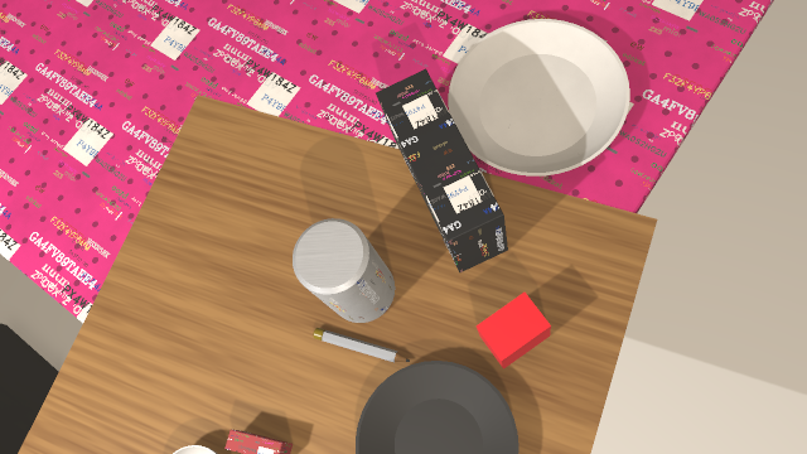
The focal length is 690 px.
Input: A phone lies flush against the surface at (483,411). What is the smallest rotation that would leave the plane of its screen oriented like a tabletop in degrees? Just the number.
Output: 33
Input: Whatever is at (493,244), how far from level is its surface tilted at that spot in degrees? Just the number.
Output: 90
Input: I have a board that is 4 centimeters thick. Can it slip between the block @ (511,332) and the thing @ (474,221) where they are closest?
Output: yes
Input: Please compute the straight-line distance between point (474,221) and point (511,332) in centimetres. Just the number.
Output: 10
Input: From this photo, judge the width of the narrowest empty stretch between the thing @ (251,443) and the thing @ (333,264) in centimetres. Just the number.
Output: 12
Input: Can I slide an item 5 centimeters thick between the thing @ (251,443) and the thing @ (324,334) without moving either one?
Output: yes
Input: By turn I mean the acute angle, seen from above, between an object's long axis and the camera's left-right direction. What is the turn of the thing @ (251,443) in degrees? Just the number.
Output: 13
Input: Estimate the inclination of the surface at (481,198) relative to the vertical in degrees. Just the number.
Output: 90
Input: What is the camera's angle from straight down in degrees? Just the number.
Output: 22
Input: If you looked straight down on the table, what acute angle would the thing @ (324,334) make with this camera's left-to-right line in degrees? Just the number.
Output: 18
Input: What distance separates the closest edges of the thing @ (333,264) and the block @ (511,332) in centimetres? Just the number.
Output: 9
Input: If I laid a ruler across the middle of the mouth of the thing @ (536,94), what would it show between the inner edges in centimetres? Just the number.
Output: 17
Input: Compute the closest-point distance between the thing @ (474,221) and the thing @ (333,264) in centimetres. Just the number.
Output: 6
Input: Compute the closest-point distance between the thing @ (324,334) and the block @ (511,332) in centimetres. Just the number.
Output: 7
